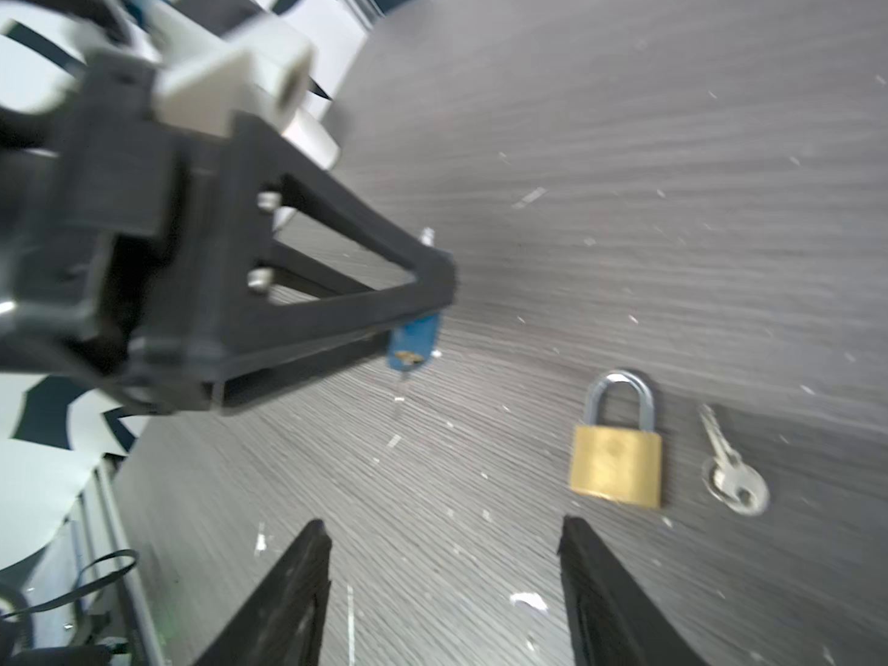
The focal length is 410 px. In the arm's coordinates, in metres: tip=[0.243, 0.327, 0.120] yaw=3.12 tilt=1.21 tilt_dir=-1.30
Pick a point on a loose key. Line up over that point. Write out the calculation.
Loose key: pixel (735, 479)
Going straight down, the gripper lands at: (601, 576)
Offset right in the picture ≈ 0.056 m
Offset up in the picture ≈ 0.025 m
Picture right, in the arm's axes = (cos(yaw), sin(yaw)) = (cos(3.12), sin(3.12)) = (-1.000, 0.022)
Picture up, in the arm's axes = (-sin(yaw), cos(yaw)) = (-0.022, -1.000)
Move = offset right × picture right + offset up × picture up = 0.056 × (-1.000, 0.022) + 0.025 × (-0.022, -1.000) = (-0.057, -0.024) m
Goal = tip + move = (0.243, 0.327) + (-0.057, -0.024) = (0.186, 0.303) m
Distance to move = √((-0.057)² + (-0.024)²) = 0.062 m
Already lined up (within 0.02 m)? 0.062 ≥ 0.02, so no
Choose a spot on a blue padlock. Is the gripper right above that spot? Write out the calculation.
Blue padlock: pixel (413, 341)
Going straight down, the gripper lands at: (601, 576)
Offset right in the picture ≈ -0.022 m
Offset up in the picture ≈ 0.065 m
Picture right, in the arm's axes = (cos(yaw), sin(yaw)) = (cos(3.12), sin(3.12)) = (-1.000, 0.022)
Picture up, in the arm's axes = (-sin(yaw), cos(yaw)) = (-0.022, -1.000)
Move = offset right × picture right + offset up × picture up = -0.022 × (-1.000, 0.022) + 0.065 × (-0.022, -1.000) = (0.021, -0.065) m
Goal = tip + move = (0.243, 0.327) + (0.021, -0.065) = (0.264, 0.262) m
Distance to move = √(0.021² + (-0.065)²) = 0.068 m
Lined up (within 0.02 m)? 0.068 ≥ 0.02, so no
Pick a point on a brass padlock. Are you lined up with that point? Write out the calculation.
Brass padlock: pixel (616, 464)
Going straight down, the gripper lands at: (601, 576)
Offset right in the picture ≈ 0.018 m
Offset up in the picture ≈ 0.035 m
Picture right, in the arm's axes = (cos(yaw), sin(yaw)) = (cos(3.12), sin(3.12)) = (-1.000, 0.022)
Picture up, in the arm's axes = (-sin(yaw), cos(yaw)) = (-0.022, -1.000)
Move = offset right × picture right + offset up × picture up = 0.018 × (-1.000, 0.022) + 0.035 × (-0.022, -1.000) = (-0.019, -0.035) m
Goal = tip + move = (0.243, 0.327) + (-0.019, -0.035) = (0.224, 0.292) m
Distance to move = √((-0.019)² + (-0.035)²) = 0.040 m
Lined up (within 0.02 m)? 0.040 ≥ 0.02, so no
